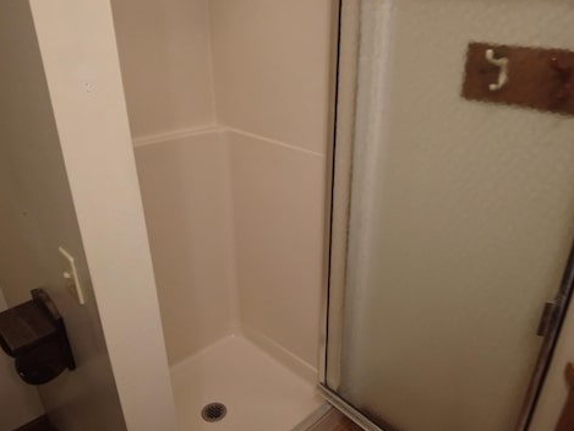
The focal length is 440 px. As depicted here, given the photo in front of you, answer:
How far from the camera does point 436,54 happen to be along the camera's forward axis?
3.65 feet

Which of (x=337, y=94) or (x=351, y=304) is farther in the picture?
(x=351, y=304)

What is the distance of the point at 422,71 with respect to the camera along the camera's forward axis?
1.15 meters

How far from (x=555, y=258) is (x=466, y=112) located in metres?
0.41

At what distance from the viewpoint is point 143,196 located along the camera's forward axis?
165 cm

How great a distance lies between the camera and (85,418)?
1.25 meters

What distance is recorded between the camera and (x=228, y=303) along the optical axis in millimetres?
2128

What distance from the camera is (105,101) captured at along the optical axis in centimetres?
72

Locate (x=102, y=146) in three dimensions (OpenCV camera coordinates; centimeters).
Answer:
(-31, -11, 73)

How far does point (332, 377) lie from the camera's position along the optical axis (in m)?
1.76

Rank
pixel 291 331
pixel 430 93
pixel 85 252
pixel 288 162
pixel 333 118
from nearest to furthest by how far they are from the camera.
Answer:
pixel 85 252 < pixel 430 93 < pixel 333 118 < pixel 288 162 < pixel 291 331

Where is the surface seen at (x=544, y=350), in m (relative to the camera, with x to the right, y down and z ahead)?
(0.64, 0.34, 1.07)

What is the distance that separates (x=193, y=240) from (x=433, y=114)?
1125 mm

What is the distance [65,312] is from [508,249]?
43.0 inches

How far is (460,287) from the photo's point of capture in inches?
48.7

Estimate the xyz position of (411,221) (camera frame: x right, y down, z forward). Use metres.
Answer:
(0.37, 0.02, 1.30)

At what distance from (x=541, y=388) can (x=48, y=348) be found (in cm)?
126

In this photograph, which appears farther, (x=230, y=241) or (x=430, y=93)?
(x=230, y=241)

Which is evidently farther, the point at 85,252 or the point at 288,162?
the point at 288,162

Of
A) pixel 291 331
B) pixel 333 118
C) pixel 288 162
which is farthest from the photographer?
pixel 291 331

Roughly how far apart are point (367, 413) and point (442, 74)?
125 cm

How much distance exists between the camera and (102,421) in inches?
43.7

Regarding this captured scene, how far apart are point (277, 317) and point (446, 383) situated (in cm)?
80
